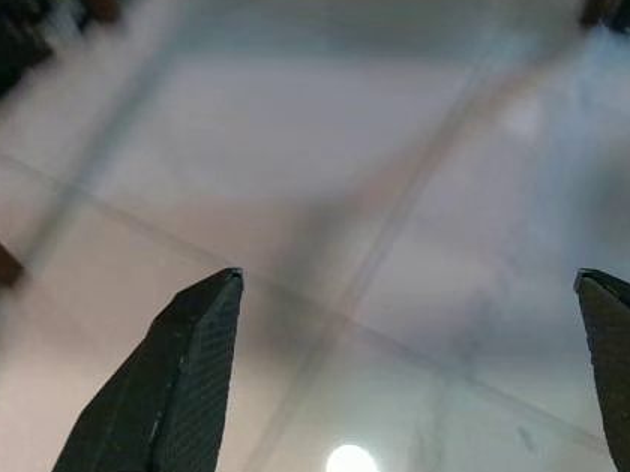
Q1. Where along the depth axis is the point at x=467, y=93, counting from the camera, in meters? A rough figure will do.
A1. 0.98 meters

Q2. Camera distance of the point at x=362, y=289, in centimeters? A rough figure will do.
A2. 82 centimeters

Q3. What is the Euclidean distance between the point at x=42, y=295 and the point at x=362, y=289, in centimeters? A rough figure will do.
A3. 43 centimeters

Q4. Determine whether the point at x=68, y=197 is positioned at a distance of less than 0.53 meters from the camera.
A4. no

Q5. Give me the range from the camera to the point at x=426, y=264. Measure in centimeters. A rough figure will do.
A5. 83 centimeters

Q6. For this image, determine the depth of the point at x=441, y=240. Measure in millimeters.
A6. 847 millimeters

